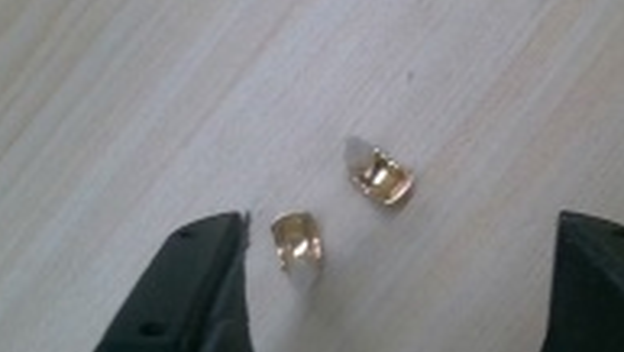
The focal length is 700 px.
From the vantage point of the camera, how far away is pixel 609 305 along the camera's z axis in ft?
0.275

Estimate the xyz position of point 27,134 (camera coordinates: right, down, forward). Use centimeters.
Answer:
(-6.3, -0.9, 16.0)

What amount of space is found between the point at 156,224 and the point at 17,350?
4.0 centimetres

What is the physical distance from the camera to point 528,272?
0.485 feet

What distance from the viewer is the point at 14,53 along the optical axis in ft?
0.535

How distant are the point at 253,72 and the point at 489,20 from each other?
54 millimetres

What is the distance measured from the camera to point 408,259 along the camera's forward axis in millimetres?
150

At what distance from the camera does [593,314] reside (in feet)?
0.290

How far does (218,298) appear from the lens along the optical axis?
0.085m

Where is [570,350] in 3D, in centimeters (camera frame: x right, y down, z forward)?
(3.6, 2.4, 9.5)

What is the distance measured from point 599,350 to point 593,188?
0.071 metres

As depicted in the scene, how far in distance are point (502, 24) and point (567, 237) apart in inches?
2.93

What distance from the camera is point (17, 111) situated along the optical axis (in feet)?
0.527

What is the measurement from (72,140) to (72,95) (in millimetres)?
10

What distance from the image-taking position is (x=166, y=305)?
79mm

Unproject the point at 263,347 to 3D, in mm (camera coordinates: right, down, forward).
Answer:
(-10, 37, 148)

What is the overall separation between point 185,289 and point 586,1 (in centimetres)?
12.0

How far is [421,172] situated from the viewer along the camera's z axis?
0.153m
